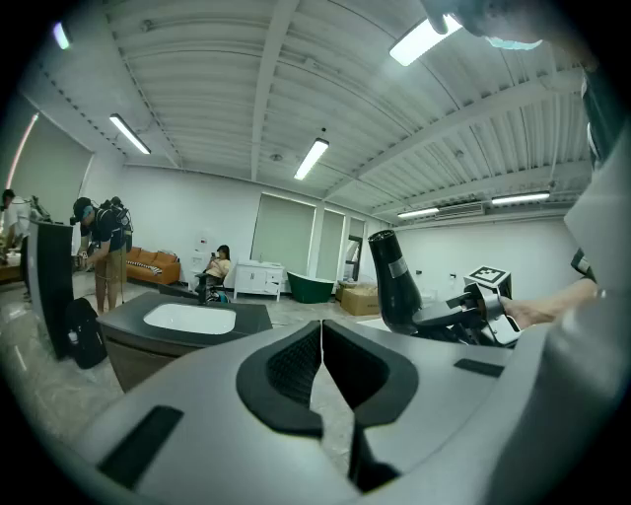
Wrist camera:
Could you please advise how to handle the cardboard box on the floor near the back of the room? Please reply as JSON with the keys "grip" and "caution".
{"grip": "Support it from underneath on both sides", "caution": "Check its weight before lifting and avoid crushing the sides"}
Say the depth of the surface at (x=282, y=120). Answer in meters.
~1.64 m
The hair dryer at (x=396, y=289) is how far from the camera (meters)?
~0.23 m
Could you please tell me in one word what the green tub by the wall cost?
Unknown
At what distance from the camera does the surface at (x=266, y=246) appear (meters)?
~3.61 m
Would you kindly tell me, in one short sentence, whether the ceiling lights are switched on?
Yes, the ceiling lights are switched on.
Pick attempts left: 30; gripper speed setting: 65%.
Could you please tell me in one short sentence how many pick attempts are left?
There are 30 pick attempts left.
